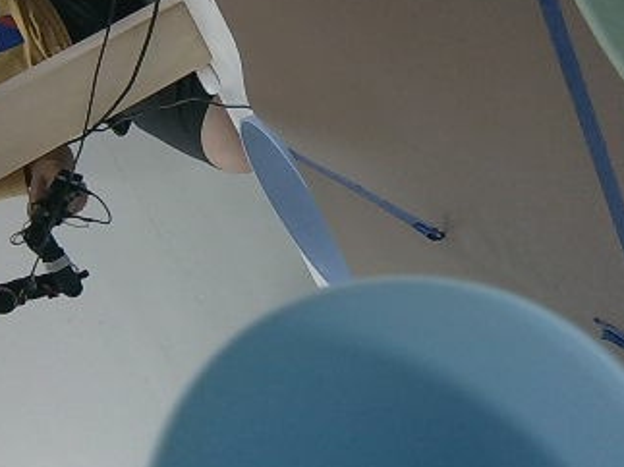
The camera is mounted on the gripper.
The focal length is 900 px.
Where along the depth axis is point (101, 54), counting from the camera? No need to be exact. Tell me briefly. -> It's roughly 120cm from the lens.
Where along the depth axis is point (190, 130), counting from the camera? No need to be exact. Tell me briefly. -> It's roughly 148cm from the lens.
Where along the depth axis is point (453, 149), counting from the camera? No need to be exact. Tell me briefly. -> It's roughly 41cm from the lens.
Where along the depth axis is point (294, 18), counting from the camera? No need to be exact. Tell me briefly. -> It's roughly 50cm from the lens.
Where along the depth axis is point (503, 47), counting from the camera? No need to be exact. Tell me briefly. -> It's roughly 32cm from the lens.
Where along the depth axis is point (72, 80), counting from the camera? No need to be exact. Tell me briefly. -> It's roughly 119cm from the lens.
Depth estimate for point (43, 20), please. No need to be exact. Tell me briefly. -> Around 152cm.
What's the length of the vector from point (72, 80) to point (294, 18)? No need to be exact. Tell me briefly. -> 76cm or so.
